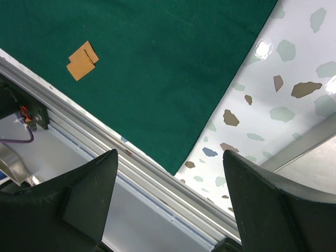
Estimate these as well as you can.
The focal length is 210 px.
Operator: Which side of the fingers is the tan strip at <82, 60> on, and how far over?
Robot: Approximately 4.6 inches left.
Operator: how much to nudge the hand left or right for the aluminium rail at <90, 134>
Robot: Something like 5.8 inches left.
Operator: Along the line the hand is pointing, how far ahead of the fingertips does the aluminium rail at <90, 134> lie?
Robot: The aluminium rail at <90, 134> is 5.9 inches ahead.
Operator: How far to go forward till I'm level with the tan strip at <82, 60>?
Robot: Around 6.4 inches forward.
